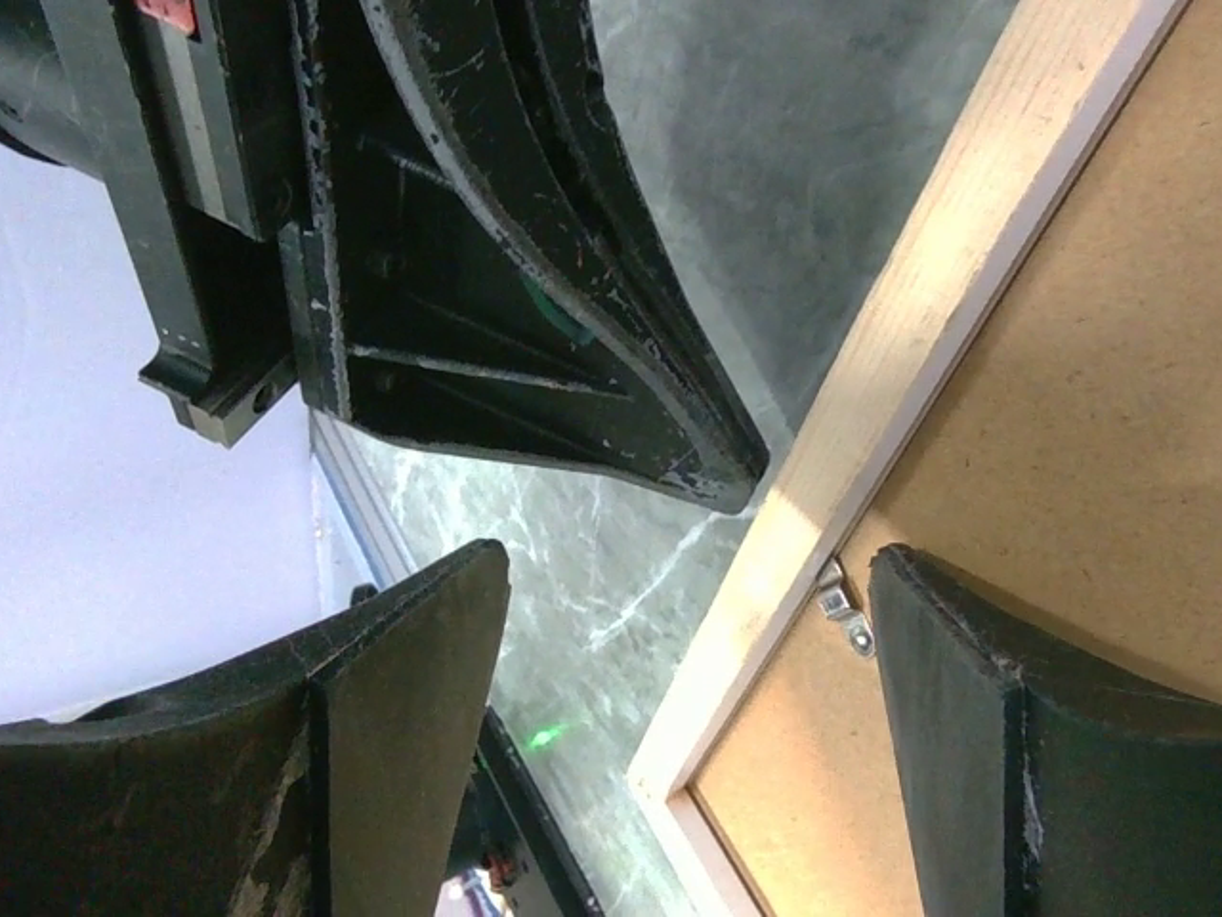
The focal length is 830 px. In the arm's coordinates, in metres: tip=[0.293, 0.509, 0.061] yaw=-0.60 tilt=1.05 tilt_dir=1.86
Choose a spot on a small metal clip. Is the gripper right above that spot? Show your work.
Small metal clip: pixel (844, 612)
Going straight down, the gripper lands at: (818, 521)
Error right in the picture ~ 0.009 m
Error up in the picture ~ -0.017 m
Picture right, in the arm's axes = (cos(yaw), sin(yaw)) = (cos(-0.60), sin(-0.60)) = (0.825, -0.565)
Picture up, in the arm's axes = (-sin(yaw), cos(yaw)) = (0.565, 0.825)
Move = error right * picture right + error up * picture up = 0.009 * (0.825, -0.565) + (-0.017) * (0.565, 0.825) = (-0.002, -0.019) m
Target = tip + move = (0.293, 0.509) + (-0.002, -0.019) = (0.291, 0.490) m
Distance to move = sqrt((-0.002)**2 + (-0.019)**2) = 0.019 m
Lined up (within 0.02 m)? 0.019 < 0.02, so yes
